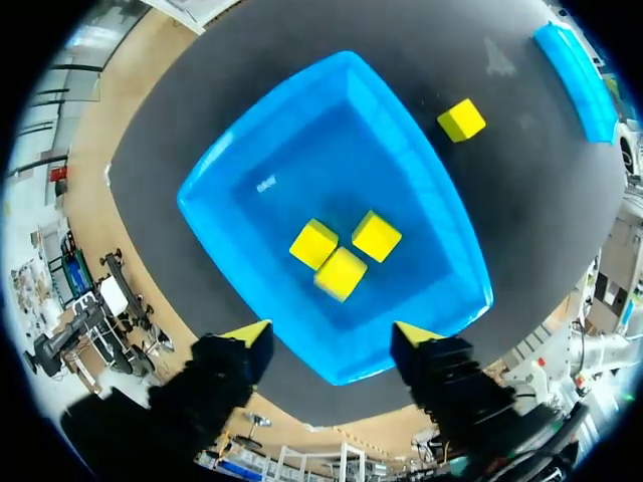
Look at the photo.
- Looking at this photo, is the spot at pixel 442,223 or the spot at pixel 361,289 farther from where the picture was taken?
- The spot at pixel 361,289.
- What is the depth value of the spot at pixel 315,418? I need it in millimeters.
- About 311 mm.
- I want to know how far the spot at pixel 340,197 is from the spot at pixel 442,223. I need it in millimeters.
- About 94 mm.
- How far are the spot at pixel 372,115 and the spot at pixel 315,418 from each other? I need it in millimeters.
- About 475 mm.
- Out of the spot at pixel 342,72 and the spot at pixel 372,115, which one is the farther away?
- The spot at pixel 372,115.
